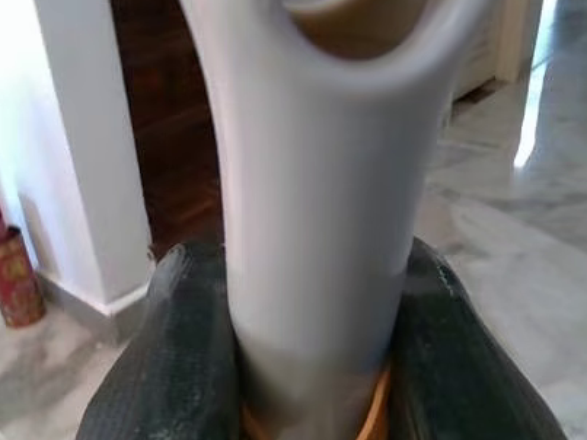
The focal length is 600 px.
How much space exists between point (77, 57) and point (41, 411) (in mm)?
677

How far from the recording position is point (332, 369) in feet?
0.221

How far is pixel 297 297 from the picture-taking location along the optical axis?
0.204ft

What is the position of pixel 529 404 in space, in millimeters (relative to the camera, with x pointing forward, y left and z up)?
(63, -24, -19)

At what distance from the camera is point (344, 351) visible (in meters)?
0.066

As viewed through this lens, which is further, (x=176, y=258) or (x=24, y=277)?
(x=24, y=277)

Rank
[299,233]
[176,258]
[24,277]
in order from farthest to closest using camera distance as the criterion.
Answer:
[24,277]
[176,258]
[299,233]

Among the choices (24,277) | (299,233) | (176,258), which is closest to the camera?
(299,233)

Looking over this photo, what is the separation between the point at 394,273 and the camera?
0.213 feet

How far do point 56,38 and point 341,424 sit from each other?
1.042 meters

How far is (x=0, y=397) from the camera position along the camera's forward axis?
1.163m

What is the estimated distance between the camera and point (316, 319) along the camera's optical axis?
63 mm

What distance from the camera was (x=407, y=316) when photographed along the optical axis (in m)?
0.072

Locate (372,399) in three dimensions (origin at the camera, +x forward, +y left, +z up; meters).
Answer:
(0.073, -0.010, -0.022)

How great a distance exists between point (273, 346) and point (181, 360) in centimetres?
1.0

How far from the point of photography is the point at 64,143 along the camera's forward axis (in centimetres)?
106.0

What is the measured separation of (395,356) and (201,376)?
0.024 meters

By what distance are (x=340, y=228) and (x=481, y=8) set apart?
3.0cm

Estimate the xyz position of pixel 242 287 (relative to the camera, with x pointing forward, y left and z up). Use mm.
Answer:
(65, 6, -7)

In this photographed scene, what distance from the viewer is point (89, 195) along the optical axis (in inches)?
44.31

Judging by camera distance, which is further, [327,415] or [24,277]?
[24,277]
